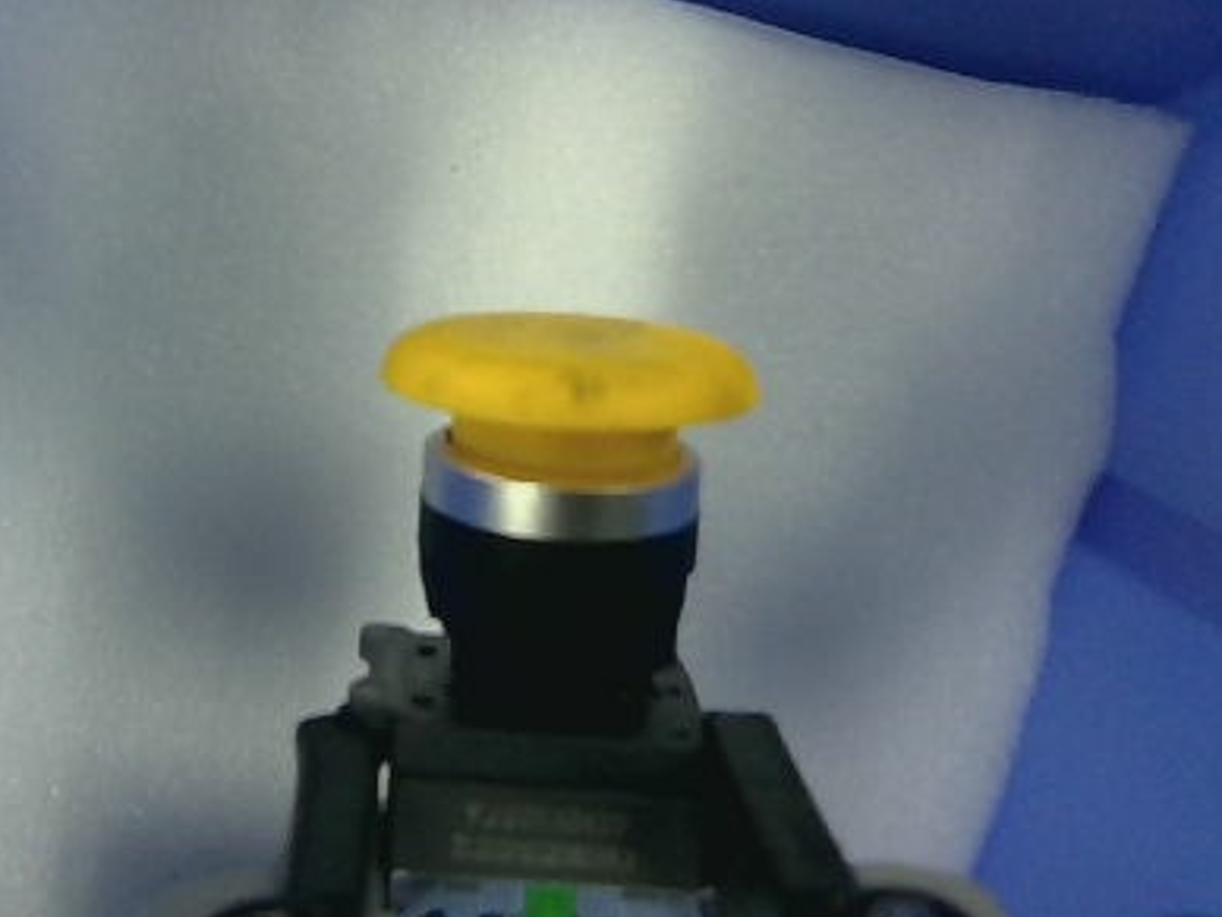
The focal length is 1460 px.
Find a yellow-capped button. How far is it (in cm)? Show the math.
Location: (555, 398)
Edge pixels: (393, 385), (741, 412)
Size in the image = sqrt((741 - 393)^2 + (412 - 385)^2) = 349 px
Physical size: about 3.8 cm
Distance from the camera = focal length * physical size / size in the image = 1460 * 3.8 / 349 = 15.9 cm
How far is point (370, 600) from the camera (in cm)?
21.2
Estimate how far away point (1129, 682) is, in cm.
19.8
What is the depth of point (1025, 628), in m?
0.218
